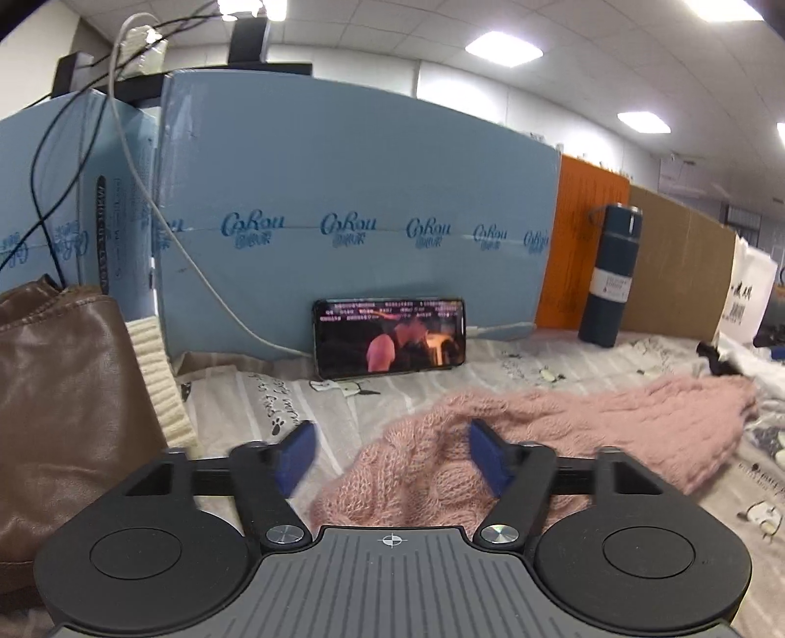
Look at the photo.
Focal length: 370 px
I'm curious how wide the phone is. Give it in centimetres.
7.3 cm

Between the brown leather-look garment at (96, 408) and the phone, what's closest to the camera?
the brown leather-look garment

